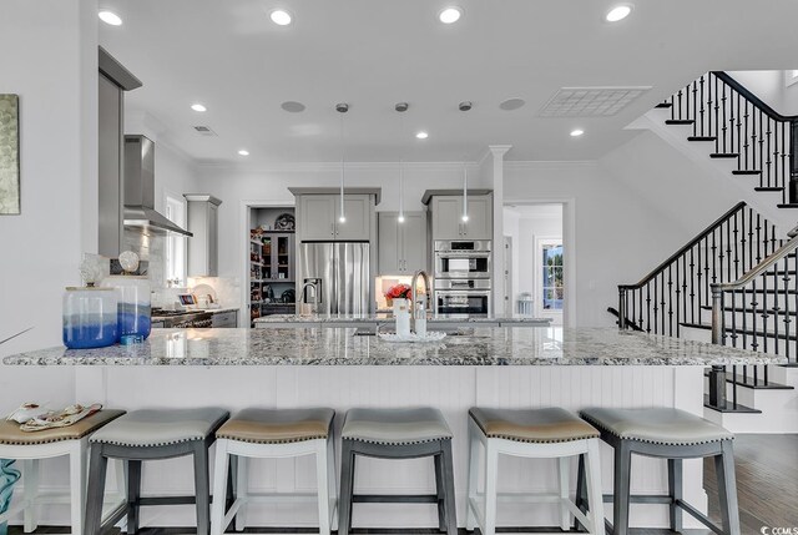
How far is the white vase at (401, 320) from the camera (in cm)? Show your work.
Opposite edges: (400, 298), (404, 338)
Real size ≈ 19.4 cm
Size in pixels = sqrt((404 - 400)^2 + (338 - 298)^2) = 40 px
Focal length ≈ 410 px
Distance = focal length * real size / size in pixels = 410 * 19.4 / 40 = 198.8 cm
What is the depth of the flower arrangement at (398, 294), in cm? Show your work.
Opposite edges: (385, 298), (411, 289)
Real size ≈ 15.7 cm
Size in pixels = sqrt((411 - 385)^2 + (298 - 289)^2) = 28 px
Distance = focal length * real size / size in pixels = 410 * 15.7 / 28 = 229.9 cm
